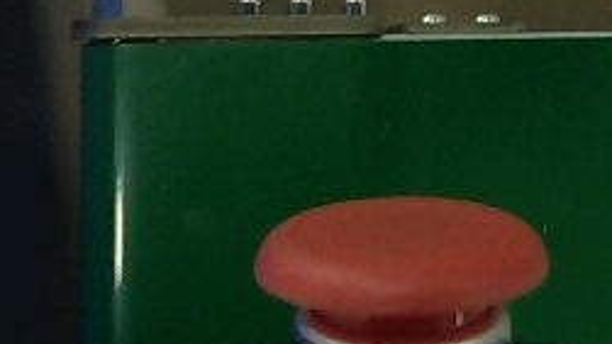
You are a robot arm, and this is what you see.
Lengthwise, the red button comes in at around 40 mm.
